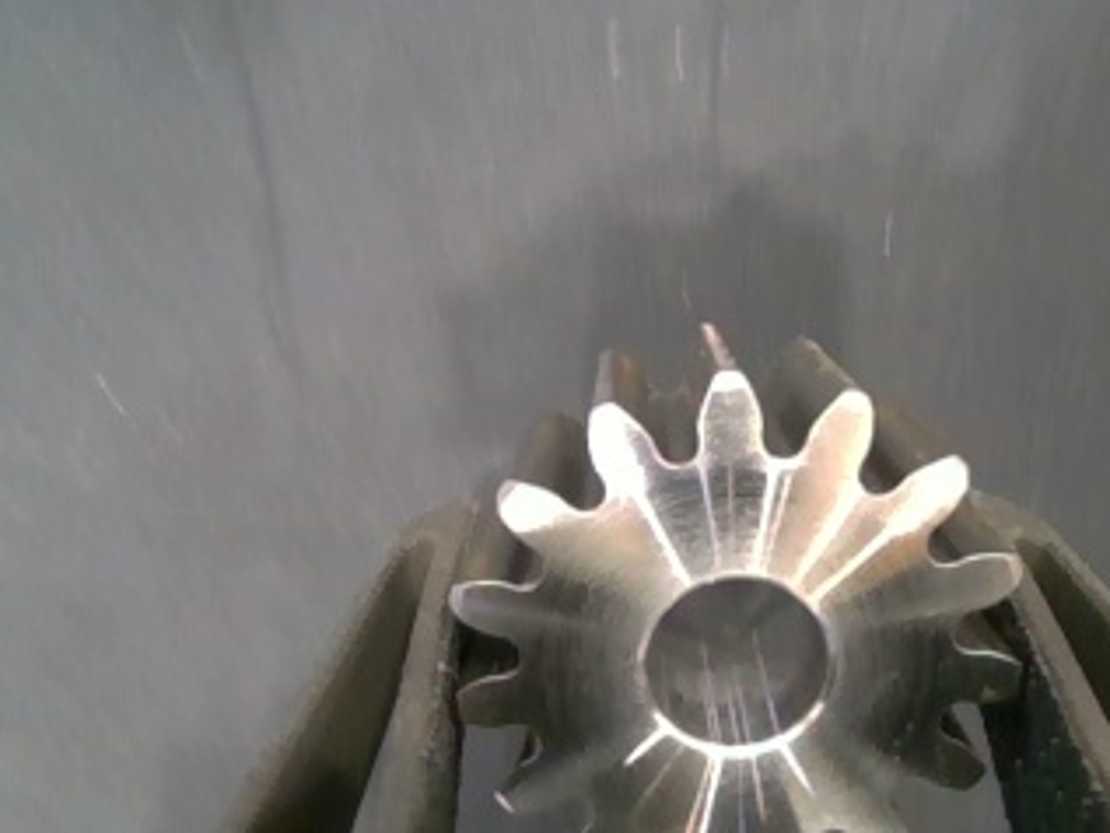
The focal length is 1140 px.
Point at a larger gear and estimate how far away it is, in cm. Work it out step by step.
Pixel: (744, 673)
Endpoints: (529, 548), (957, 732)
Apparent size = sqrt((957 - 529)**2 + (732 - 548)**2) = 466 px
Physical size ~ 4.1 cm
Depth = focal length * physical size / apparent size = 1140 * 4.1 / 466 = 10.0 cm
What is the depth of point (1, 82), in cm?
16.7
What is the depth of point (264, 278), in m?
0.171
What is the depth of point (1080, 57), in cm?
15.6
